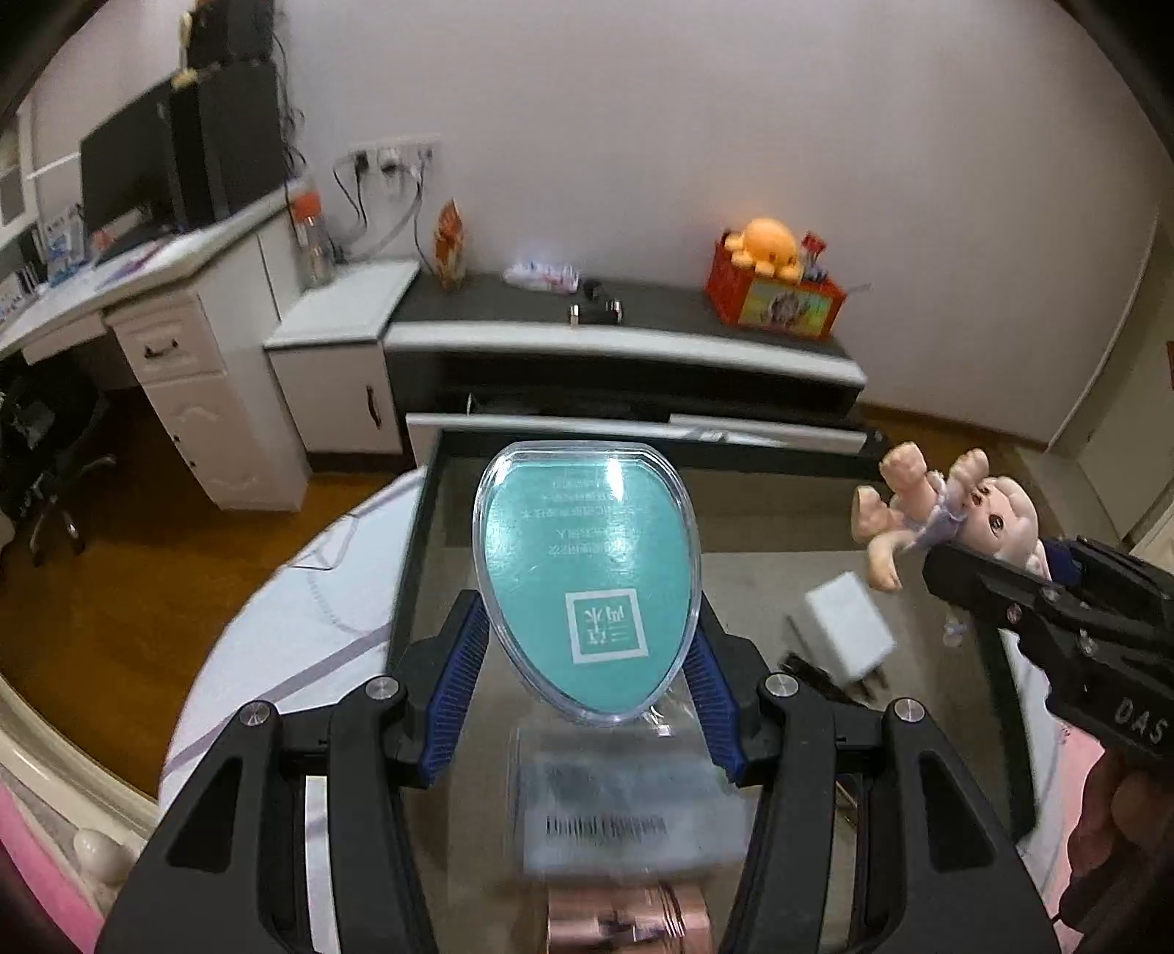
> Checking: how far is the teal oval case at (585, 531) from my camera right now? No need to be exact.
The camera is 10 centimetres from the teal oval case at (585, 531).
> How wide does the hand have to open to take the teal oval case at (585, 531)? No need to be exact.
5 centimetres, roughly.
